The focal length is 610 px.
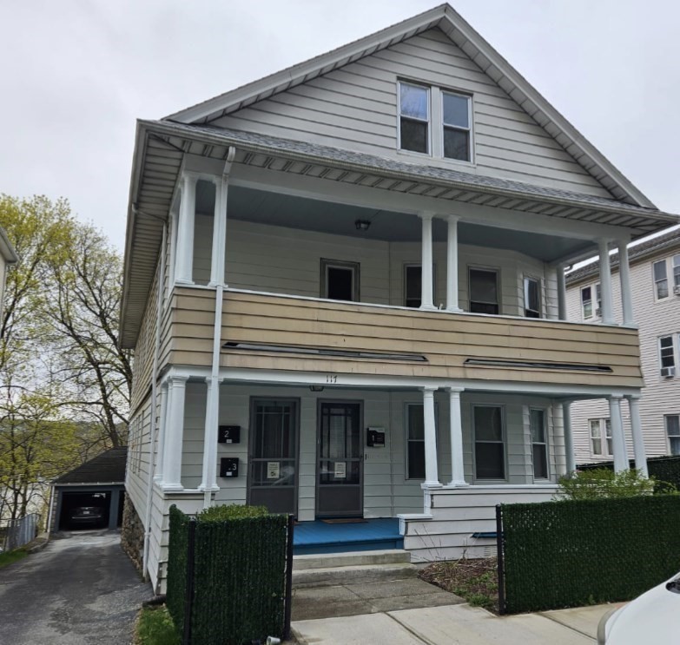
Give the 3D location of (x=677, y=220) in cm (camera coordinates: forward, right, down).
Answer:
(1105, 609, -185)

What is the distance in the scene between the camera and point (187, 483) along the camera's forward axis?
377 inches

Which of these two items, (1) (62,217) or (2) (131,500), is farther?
(1) (62,217)

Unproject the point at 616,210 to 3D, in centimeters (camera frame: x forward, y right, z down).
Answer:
(1060, 477, -194)

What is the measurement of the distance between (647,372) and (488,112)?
15.6 m

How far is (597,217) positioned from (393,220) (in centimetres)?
364

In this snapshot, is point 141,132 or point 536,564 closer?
point 536,564

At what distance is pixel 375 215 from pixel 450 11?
14.1 ft

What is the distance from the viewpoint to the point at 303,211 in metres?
10.4

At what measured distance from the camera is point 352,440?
11.1m

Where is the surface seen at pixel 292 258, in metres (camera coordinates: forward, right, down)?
(11.12, -0.87, -1.17)

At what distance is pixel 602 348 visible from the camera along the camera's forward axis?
429 inches

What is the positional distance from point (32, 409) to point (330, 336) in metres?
17.6

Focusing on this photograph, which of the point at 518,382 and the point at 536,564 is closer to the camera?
the point at 536,564

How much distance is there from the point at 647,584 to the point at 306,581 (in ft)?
13.3

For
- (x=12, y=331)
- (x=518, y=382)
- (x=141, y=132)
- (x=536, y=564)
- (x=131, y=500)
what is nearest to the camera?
(x=536, y=564)

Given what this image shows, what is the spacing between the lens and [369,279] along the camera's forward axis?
11594 mm

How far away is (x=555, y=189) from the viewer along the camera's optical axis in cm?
1162

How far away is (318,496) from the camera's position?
1056 centimetres

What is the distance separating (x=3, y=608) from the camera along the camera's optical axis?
8.55 m

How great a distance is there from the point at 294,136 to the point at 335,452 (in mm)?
5483

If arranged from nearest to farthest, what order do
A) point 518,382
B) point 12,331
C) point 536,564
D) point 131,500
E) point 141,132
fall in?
point 536,564
point 141,132
point 518,382
point 131,500
point 12,331

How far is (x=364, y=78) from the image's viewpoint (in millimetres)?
10828
